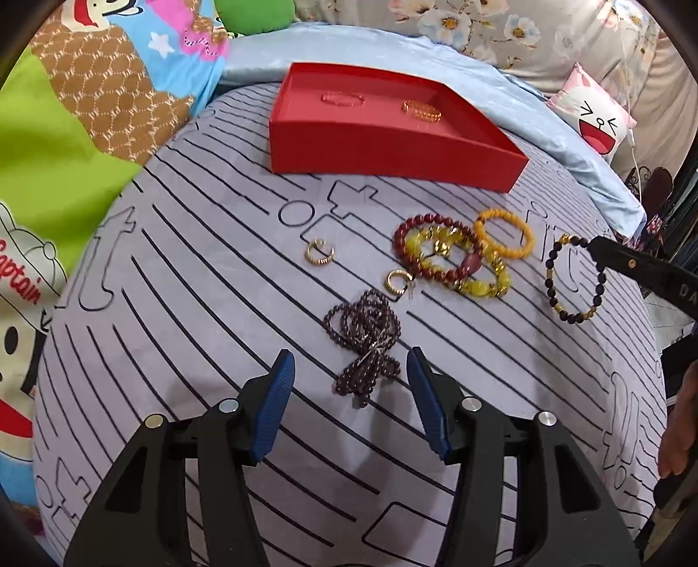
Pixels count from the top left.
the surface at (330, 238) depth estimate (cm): 18
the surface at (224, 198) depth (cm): 18
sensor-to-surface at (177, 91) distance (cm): 26
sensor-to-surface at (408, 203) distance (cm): 21
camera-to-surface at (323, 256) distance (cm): 17
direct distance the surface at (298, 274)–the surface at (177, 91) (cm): 37
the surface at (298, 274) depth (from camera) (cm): 16
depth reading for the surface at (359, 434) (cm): 12
